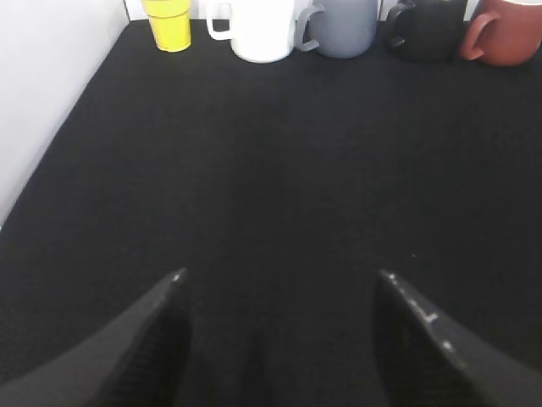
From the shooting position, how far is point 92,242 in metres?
0.334

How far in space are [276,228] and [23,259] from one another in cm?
19.7

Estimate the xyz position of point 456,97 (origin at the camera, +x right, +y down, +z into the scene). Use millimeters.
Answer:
(203, -101, 462)

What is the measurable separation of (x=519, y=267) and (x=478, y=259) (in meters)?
0.029

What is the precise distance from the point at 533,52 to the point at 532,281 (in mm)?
332

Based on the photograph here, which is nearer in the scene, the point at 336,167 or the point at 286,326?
the point at 286,326

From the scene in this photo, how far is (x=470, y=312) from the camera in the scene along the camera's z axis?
286 millimetres

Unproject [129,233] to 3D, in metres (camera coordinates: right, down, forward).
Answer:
(-0.115, 0.036, 0.340)

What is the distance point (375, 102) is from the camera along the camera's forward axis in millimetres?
460

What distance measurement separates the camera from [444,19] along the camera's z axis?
48.8cm

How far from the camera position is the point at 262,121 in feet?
1.446

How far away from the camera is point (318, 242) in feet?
1.080

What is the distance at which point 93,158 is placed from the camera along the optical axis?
40.5 centimetres

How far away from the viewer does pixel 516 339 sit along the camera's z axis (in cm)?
27.2

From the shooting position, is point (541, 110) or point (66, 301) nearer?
point (66, 301)

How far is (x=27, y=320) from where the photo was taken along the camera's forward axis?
0.288m

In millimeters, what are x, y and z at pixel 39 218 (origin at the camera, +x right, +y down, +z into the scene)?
(-195, 24, 354)

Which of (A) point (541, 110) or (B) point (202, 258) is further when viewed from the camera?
(A) point (541, 110)

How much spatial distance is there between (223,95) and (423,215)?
0.258 meters

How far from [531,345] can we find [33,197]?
0.400m
